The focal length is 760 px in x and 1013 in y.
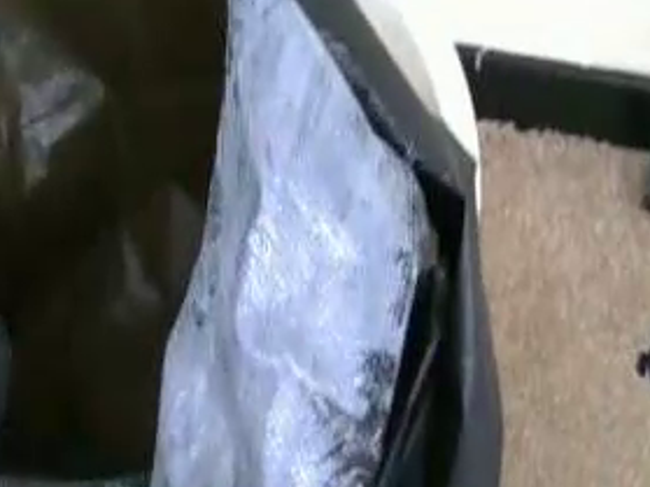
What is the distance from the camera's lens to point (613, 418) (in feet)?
1.830

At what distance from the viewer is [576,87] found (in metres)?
0.664

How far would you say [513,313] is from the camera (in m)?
0.599

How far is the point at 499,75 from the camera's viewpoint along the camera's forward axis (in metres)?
0.667

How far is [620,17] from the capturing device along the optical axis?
0.626 metres

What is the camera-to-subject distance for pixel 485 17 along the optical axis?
64.3cm

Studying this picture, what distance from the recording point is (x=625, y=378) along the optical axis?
57.3 centimetres

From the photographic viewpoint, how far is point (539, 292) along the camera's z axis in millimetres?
609

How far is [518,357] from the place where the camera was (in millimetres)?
579
